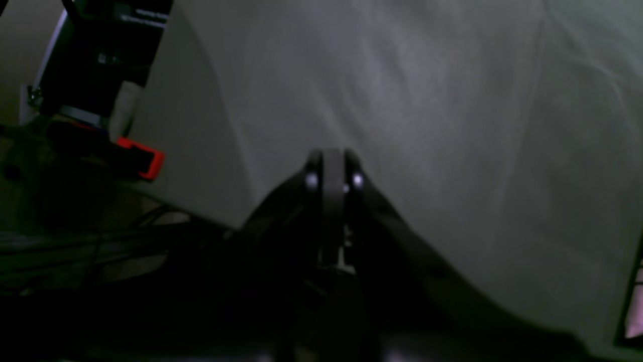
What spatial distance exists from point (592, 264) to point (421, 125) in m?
0.149

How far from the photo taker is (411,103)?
0.221 metres

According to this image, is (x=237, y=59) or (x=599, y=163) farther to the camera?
(x=237, y=59)

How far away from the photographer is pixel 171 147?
262 millimetres

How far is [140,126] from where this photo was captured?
0.272 meters

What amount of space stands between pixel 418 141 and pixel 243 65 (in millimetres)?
174

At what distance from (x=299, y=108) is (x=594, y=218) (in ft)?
0.767

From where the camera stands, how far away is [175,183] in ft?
0.839

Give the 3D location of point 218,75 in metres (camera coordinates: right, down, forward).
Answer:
(-0.103, -0.104, 0.260)

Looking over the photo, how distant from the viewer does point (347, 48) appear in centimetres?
23.8

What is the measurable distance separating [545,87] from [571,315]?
162 millimetres

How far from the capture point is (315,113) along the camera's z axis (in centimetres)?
23.6

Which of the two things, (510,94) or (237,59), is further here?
(237,59)

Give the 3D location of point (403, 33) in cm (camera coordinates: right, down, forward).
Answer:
(6.5, -12.6, 22.9)

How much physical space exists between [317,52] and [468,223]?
0.622 feet

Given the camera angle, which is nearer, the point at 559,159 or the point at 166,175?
the point at 559,159

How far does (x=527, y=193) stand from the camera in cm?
19.5

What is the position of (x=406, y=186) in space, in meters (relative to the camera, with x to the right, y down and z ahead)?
(0.062, 0.002, 0.213)

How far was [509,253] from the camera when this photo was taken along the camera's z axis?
0.632ft

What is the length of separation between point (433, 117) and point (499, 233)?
9.9cm

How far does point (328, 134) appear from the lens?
9.11 inches
